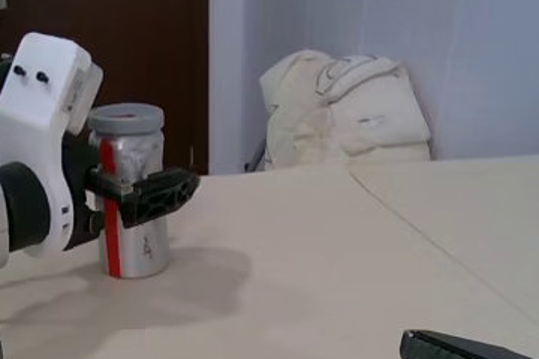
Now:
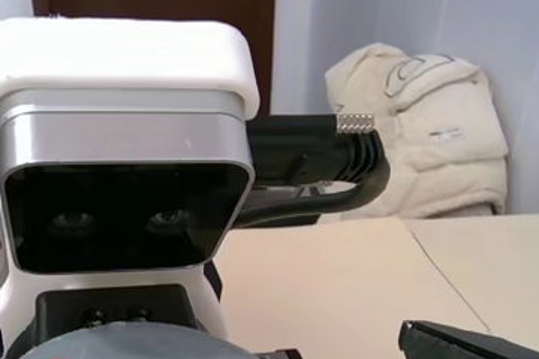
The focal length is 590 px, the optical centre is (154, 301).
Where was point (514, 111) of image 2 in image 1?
[432, 100]
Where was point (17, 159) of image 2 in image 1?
moved
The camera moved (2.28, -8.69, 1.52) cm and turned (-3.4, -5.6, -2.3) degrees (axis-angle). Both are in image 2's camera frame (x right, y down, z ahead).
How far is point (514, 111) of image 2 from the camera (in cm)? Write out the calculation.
In image 1: (432, 100)
Lens distortion: too large to triangulate
Depth ~ 95.8 cm
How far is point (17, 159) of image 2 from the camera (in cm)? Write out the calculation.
In image 1: it moved, so can't triangulate
Depth ~ 8.7 cm
